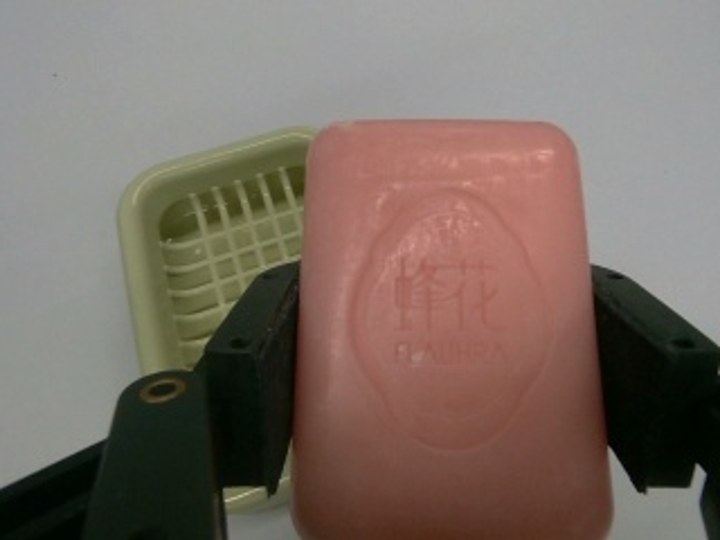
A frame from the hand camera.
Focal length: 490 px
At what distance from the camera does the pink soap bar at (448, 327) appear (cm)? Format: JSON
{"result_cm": 8}
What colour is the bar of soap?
Pink
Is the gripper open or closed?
The gripper is partly open, with its jaws on either side of an object.
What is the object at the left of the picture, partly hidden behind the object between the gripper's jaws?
A soap dish with a grid
